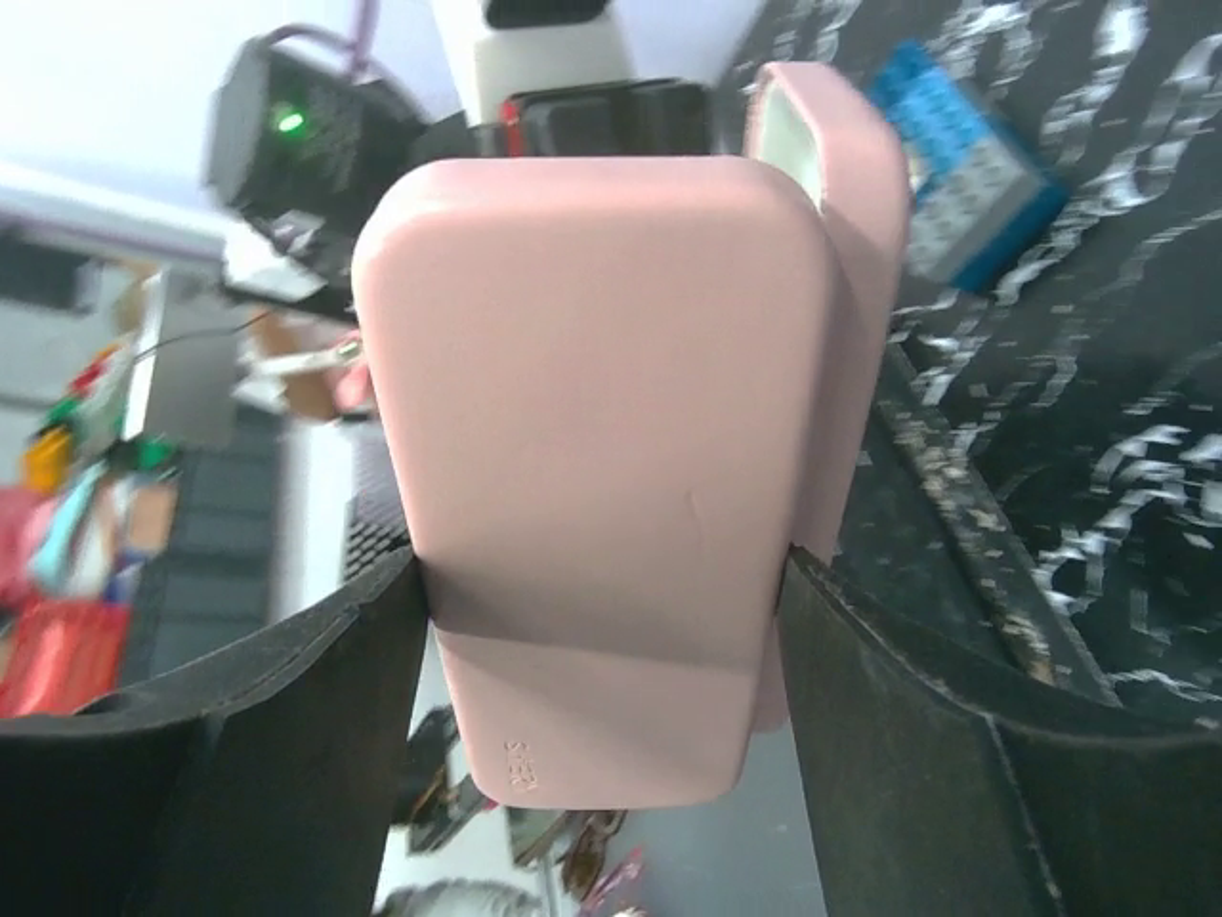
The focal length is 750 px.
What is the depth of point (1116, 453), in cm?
32.0
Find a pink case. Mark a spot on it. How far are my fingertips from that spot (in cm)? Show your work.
Where the fingertips would meet: pixel (604, 565), depth: about 14.9 cm
Pink case: pixel (596, 333), depth: about 10.8 cm
Ahead = object depth - fingertip depth = 10.8 - 14.9 = -4.1 cm
Right of the fingertips: about -0.1 cm
Down from the fingertips: about -3.9 cm
Distance = sqrt(ahead^2 + right^2 + down^2) = sqrt((-4.1)^2 + (-0.1)^2 + (-3.9)^2) = 5.7 cm
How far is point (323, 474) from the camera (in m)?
2.566
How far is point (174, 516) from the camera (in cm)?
228.2
